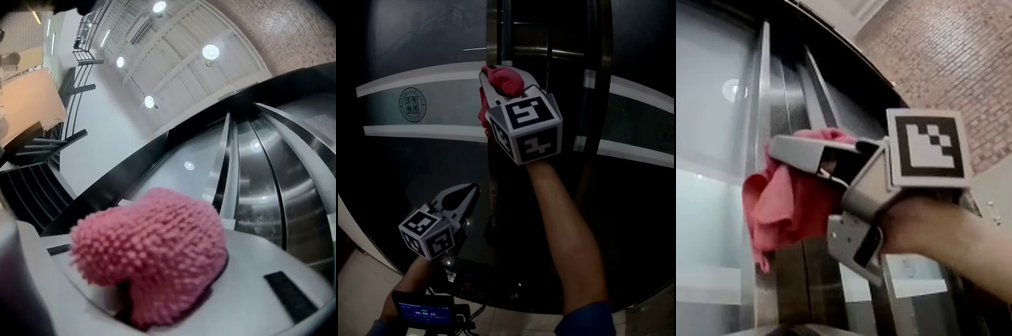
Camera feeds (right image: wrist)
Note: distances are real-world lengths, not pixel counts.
Operator: I'd like to know the distance between the point at (x=921, y=96) and the point at (x=899, y=105). No need to be exact.
Robot: About 84 centimetres
Operator: What depth would a depth sensor at the camera report for the point at (x=678, y=194)? No need to be exact.
Robot: About 23 centimetres
Operator: Find the real distance, not the image one, between the point at (x=886, y=202) and the point at (x=739, y=320). No need to be exact.
Robot: About 23 centimetres
